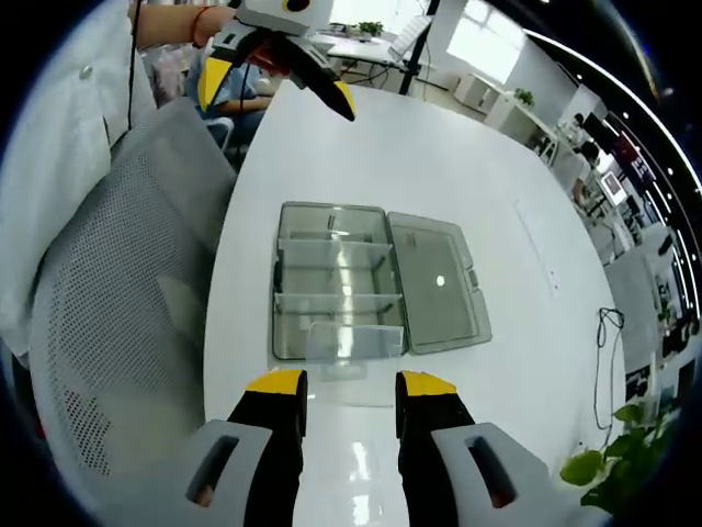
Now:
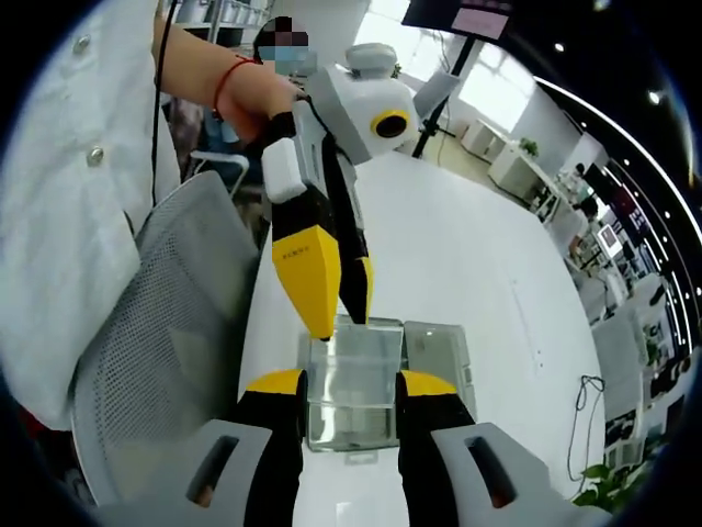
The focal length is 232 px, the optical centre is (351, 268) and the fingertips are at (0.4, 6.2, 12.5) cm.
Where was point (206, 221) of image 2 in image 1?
[179, 141]
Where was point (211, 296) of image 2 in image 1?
[184, 215]
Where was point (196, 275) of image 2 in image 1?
[169, 190]
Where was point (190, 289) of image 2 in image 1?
[162, 204]
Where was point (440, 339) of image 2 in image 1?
[434, 236]
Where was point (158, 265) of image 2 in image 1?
[131, 177]
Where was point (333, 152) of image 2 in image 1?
[283, 37]
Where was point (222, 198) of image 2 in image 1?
[194, 121]
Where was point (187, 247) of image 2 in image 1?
[160, 165]
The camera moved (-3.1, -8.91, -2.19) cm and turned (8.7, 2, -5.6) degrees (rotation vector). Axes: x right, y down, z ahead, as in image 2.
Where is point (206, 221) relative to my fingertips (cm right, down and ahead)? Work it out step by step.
In image 1: (179, 141)
Lens distortion: too large to triangulate
Depth: about 22.7 cm
Right of the camera: about -16.8 cm
Down from the camera: about -5.5 cm
Offset = (right, down, depth) - fingertips = (-16.8, -5.5, 22.7) - (0.4, 6.2, 12.5) = (-17.2, -11.7, 10.2) cm
Between the fingers? no
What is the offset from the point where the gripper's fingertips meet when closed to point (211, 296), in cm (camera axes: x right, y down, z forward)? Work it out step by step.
In image 1: (184, 215)
Lens distortion: too large to triangulate
Depth: about 24.7 cm
Right of the camera: about -17.3 cm
Down from the camera: about 3.5 cm
Offset = (right, down, depth) - fingertips = (-17.3, 3.5, 24.7) - (0.4, 6.2, 12.5) = (-17.7, -2.7, 12.2) cm
Between the fingers? no
